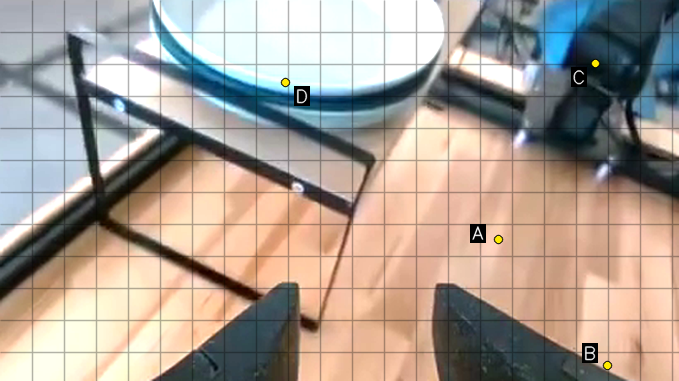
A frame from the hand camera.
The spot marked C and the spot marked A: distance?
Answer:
25.0 centimetres
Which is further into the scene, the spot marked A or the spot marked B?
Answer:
the spot marked A
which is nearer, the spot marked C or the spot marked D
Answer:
the spot marked D
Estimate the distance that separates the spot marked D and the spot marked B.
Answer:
36.0 centimetres
